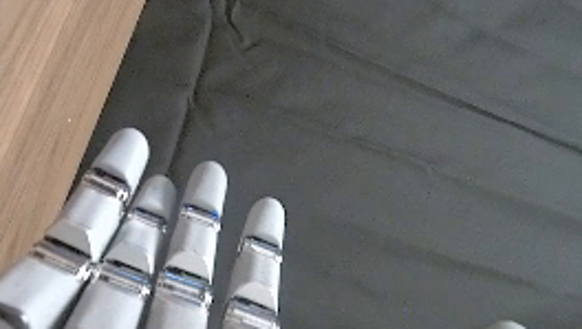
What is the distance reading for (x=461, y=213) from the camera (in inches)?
23.84

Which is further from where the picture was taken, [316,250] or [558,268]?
[558,268]

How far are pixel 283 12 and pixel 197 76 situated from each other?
127 millimetres

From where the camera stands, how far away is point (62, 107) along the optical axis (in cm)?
39.2

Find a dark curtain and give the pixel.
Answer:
(505, 93)

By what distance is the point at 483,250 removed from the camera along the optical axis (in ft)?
1.973

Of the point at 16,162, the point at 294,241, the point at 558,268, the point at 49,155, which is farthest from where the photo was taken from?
the point at 558,268

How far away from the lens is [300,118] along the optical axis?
57.8 centimetres

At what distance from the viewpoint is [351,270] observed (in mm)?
547

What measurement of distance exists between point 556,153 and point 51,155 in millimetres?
587

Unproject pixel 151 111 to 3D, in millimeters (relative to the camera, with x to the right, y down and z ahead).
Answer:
(-153, -50, 529)

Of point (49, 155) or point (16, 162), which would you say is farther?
point (49, 155)

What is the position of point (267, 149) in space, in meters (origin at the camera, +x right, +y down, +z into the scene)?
(-0.029, -0.012, 0.557)

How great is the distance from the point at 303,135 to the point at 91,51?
243 mm

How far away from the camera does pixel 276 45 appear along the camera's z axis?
59.3cm

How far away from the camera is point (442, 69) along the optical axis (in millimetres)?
649

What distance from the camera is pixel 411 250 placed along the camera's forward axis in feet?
1.886

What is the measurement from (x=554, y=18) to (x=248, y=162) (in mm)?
444
